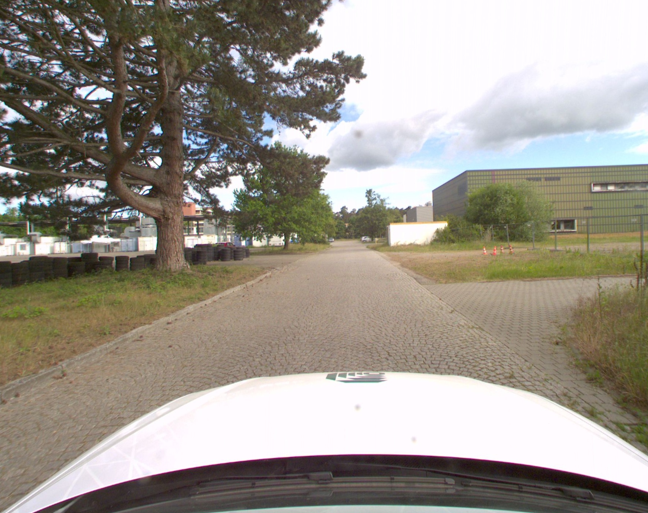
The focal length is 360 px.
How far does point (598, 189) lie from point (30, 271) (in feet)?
203

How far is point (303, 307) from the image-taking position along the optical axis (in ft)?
26.3

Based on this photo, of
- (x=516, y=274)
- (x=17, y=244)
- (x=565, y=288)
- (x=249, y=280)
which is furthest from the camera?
(x=17, y=244)

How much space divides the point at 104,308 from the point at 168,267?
650cm

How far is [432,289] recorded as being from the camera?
9.90 metres

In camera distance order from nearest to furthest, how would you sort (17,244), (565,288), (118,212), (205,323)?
(205,323) < (565,288) < (118,212) < (17,244)

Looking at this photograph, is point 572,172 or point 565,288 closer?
point 565,288

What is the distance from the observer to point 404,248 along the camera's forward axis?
3394cm

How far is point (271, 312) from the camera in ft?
25.5

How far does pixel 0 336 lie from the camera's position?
534 centimetres

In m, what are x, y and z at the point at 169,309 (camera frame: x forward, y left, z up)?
(8.12, 3.30, -1.11)

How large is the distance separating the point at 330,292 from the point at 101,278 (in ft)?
31.2

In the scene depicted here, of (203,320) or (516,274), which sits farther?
(516,274)

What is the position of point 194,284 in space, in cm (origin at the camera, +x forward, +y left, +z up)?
(1122, 385, -80)

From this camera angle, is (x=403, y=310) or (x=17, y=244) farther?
(x=17, y=244)

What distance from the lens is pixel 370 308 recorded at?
7511 mm

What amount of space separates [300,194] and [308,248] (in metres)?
25.1

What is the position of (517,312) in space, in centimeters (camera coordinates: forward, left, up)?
(664, -370, -104)

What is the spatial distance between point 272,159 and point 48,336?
43.2 feet

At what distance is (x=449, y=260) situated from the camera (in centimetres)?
1921

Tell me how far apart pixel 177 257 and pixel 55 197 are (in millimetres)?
6350

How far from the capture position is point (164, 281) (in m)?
12.1

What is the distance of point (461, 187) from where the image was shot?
5344 cm
